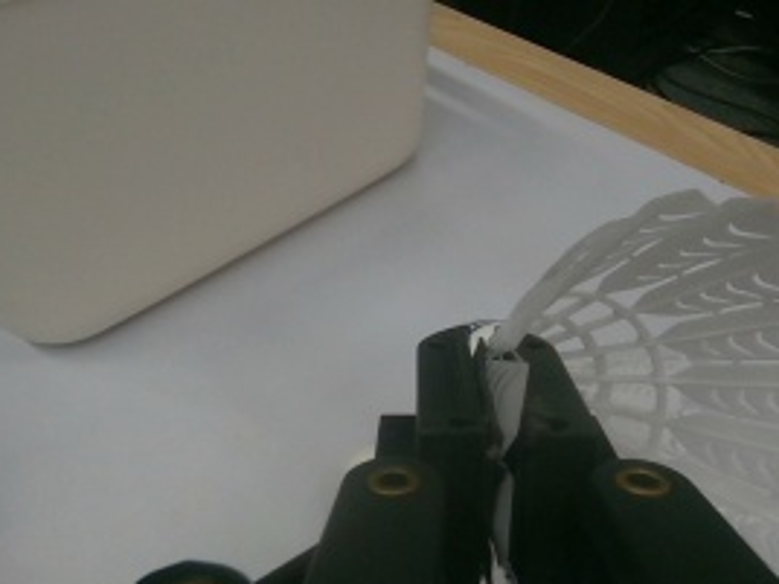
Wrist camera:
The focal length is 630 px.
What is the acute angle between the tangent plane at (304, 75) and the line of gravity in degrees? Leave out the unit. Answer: 4
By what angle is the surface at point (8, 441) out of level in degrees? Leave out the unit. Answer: 0
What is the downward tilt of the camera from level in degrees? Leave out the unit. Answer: 46
